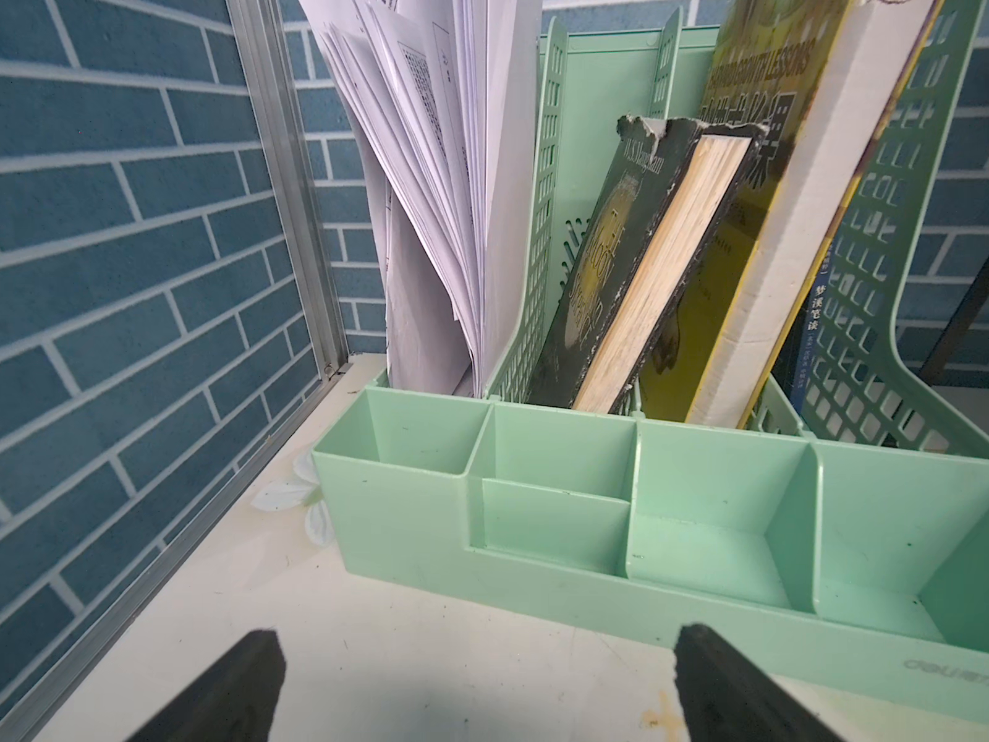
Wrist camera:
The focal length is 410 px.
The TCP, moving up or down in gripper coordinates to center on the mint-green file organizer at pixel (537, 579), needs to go 89 millimetres down.
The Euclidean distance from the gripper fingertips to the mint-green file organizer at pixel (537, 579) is 130 millimetres.
